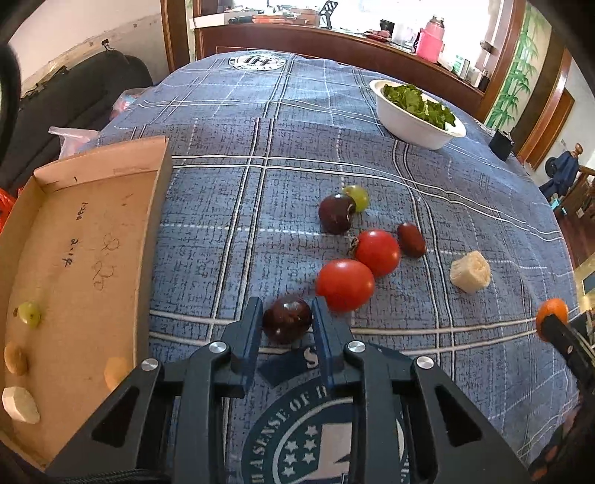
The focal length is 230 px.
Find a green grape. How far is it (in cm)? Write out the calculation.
Pixel: (356, 192)
Opposite edges: (350, 185), (366, 208)
Size in pixels = √((366 − 350)² + (208 − 185)²) = 28 px
Physical size ≈ 2.2 cm
Depth = focal length × physical size ÷ size in pixels = 230 × 2.2 ÷ 28 = 18.1 cm
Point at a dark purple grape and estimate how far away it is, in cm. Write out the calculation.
Pixel: (337, 209)
Opposite edges: (330, 233), (341, 193)
Size in pixels = √((341 − 330)² + (233 − 193)²) = 41 px
Physical size ≈ 3.0 cm
Depth = focal length × physical size ÷ size in pixels = 230 × 3.0 ÷ 41 = 16.8 cm
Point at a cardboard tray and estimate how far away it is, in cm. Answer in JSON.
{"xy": [108, 190], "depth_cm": 17.3}
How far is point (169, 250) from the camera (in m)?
0.15
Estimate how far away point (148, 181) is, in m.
0.18
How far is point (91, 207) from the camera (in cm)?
16.0
